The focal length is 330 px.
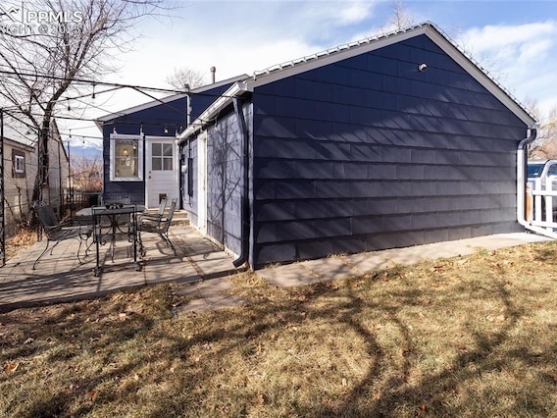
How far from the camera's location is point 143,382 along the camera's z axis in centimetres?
231

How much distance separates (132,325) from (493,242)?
22.0ft

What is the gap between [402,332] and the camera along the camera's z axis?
2990 mm

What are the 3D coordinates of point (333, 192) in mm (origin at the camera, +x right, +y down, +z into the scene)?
(916, -270, 5558)

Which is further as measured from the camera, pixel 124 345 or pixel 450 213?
pixel 450 213

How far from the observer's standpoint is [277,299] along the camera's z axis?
3.84 m

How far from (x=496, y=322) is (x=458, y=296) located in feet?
2.13

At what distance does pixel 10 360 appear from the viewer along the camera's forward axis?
2.56 meters

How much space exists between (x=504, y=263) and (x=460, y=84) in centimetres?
393

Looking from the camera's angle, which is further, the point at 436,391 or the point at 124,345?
the point at 124,345

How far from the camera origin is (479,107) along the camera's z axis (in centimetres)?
722

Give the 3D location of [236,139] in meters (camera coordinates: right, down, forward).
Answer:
(-0.69, -1.13, 5.46)

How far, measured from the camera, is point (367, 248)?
5.96m

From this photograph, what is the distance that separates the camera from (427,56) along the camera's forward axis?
21.7 feet

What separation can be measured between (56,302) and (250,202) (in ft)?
8.81

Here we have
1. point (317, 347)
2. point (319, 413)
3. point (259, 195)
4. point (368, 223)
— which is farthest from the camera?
point (368, 223)

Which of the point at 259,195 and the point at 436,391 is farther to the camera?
the point at 259,195

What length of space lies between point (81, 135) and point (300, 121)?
7.14m

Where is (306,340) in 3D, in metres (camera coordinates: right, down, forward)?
(0.24, 1.13, 2.86)

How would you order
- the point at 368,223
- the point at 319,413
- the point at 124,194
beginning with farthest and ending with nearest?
the point at 124,194, the point at 368,223, the point at 319,413

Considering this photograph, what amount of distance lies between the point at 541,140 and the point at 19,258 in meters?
30.8

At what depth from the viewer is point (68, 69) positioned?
7984mm

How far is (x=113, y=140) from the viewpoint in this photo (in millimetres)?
11413
